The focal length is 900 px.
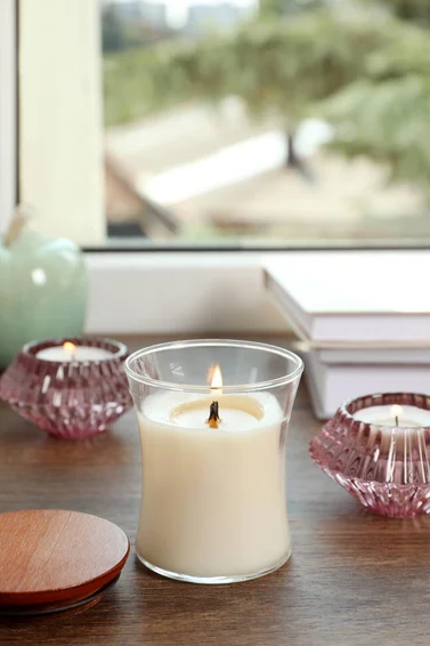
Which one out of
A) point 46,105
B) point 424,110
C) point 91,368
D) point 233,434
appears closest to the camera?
point 233,434

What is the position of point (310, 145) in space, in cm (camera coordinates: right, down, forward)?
(43, -80, 407)

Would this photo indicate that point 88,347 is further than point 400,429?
Yes

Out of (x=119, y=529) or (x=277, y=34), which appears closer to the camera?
(x=119, y=529)

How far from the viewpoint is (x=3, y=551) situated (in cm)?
46

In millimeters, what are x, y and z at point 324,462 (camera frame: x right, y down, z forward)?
(69, 88, 570)

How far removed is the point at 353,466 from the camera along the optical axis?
0.55 metres

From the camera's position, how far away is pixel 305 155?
4.09 m

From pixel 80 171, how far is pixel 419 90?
3012 millimetres

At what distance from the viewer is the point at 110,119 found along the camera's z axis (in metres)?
4.07

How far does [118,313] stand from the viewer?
103 cm

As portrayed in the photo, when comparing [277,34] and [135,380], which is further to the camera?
[277,34]

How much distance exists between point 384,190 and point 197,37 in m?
1.09

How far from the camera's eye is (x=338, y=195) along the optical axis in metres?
4.01

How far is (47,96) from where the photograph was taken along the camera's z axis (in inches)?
45.6

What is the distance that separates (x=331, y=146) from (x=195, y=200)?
0.64m

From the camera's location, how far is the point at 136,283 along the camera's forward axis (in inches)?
40.6

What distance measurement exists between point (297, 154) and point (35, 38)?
3022mm

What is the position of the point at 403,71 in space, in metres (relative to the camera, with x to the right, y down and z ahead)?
(0.84, -1.13, 4.05)

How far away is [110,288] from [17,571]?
2.03 ft

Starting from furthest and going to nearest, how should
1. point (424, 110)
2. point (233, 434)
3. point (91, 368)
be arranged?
point (424, 110)
point (91, 368)
point (233, 434)

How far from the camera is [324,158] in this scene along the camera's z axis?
3993 millimetres

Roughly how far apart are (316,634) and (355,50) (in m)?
4.04
